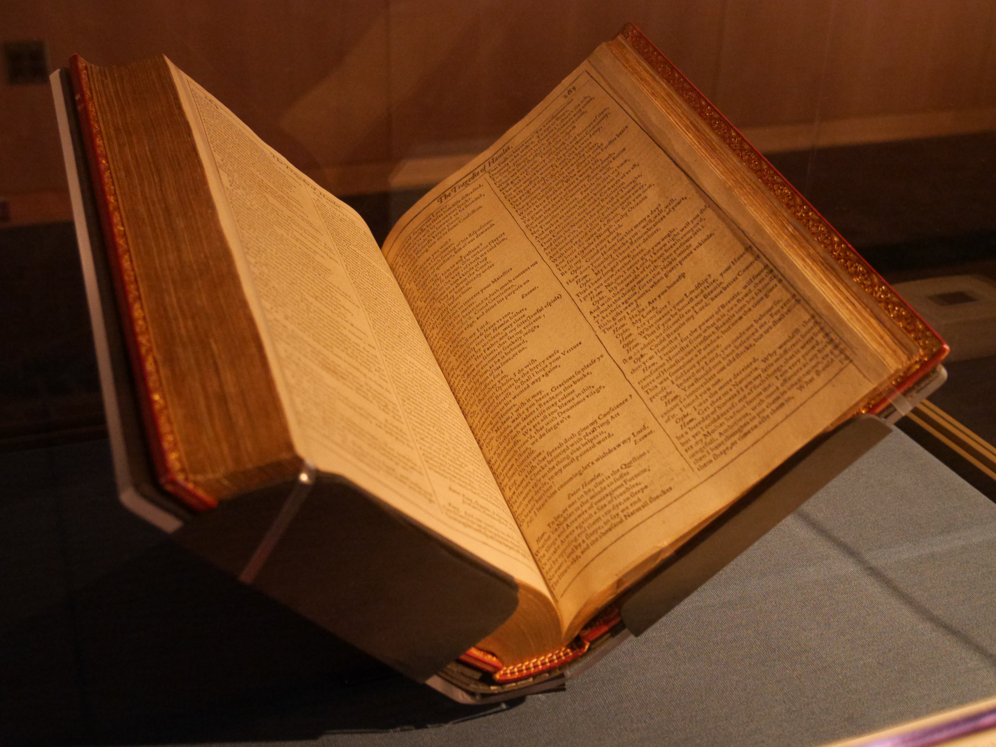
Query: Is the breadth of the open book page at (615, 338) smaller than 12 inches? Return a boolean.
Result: True
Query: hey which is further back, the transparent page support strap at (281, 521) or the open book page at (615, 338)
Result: open book page
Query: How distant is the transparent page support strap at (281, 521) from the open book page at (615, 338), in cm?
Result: 22.7
